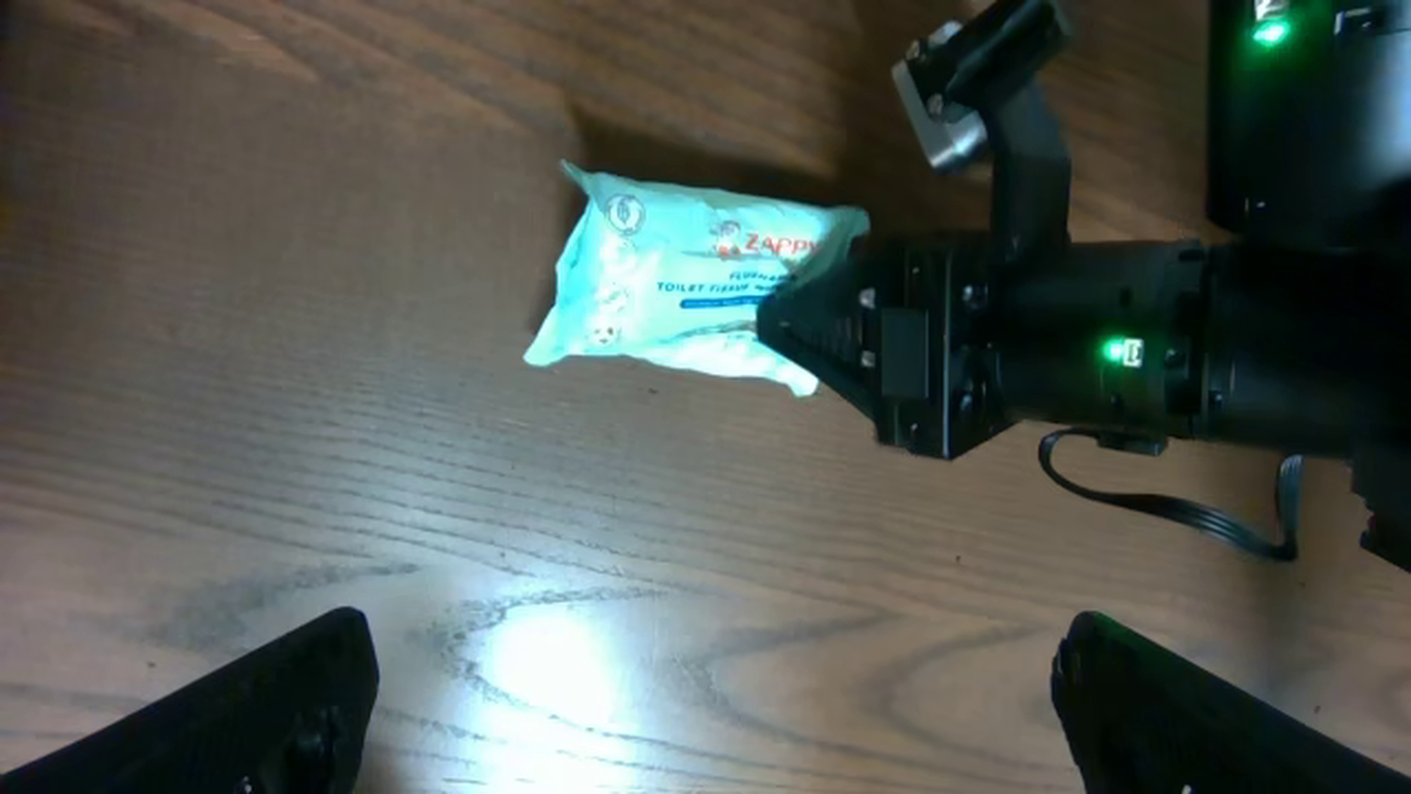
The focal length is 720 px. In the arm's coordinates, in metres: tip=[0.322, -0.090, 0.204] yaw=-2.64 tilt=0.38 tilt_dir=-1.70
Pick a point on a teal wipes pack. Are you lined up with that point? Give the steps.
Teal wipes pack: pixel (677, 254)
Spot straight below the gripper: (590, 404)
Error right in the picture ≈ 0.031 m
Error up in the picture ≈ 0.061 m
Picture right, in the arm's axes = (cos(yaw), sin(yaw)) = (cos(-2.64), sin(-2.64)) = (-0.877, -0.481)
Picture up, in the arm's axes = (-sin(yaw), cos(yaw)) = (0.481, -0.877)
Move = error right × picture right + error up × picture up = 0.031 × (-0.877, -0.481) + 0.061 × (0.481, -0.877) = (0.002, -0.068) m
New position = tip + move = (0.322, -0.090) + (0.002, -0.068) = (0.324, -0.158) m
Distance to move = √(0.002² + (-0.068)²) = 0.068 m
Lined up (within 0.02 m)? 0.068 ≥ 0.02, so no
